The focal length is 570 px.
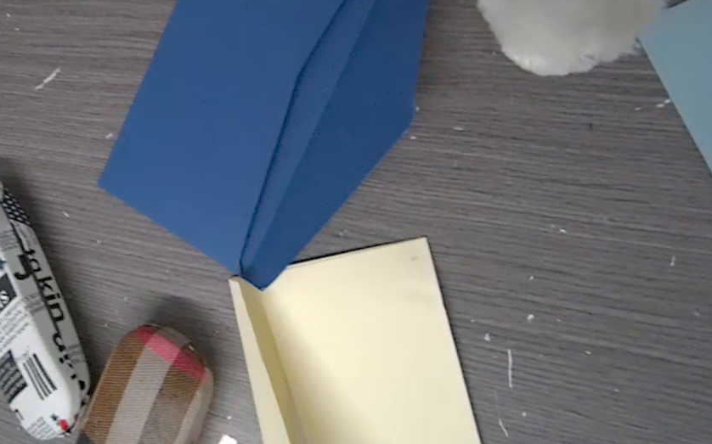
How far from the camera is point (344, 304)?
1.048 feet

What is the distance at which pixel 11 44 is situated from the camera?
34.6 centimetres

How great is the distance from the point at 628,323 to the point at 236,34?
0.779 ft

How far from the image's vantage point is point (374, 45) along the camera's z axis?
0.311 meters

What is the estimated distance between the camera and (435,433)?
315mm

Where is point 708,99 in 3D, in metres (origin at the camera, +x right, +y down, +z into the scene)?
(0.149, -0.053, 0.297)

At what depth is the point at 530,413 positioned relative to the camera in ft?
1.020

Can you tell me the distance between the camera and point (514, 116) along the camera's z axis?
30.8 centimetres

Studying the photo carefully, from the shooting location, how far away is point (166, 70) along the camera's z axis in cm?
33.0

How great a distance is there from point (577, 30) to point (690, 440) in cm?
17.8

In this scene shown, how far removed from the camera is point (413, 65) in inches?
12.06

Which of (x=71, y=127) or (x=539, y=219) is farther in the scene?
(x=71, y=127)

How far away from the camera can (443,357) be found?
1.029ft

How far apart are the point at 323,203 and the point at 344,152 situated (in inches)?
1.10

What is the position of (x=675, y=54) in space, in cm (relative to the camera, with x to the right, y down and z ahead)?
(13.9, -7.3, 29.8)

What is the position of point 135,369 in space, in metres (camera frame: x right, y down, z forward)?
(-0.122, 0.076, 0.303)

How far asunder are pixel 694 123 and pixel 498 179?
82 millimetres

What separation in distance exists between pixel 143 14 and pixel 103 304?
0.175 meters

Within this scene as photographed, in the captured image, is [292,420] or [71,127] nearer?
[292,420]

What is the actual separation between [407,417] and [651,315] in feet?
0.388
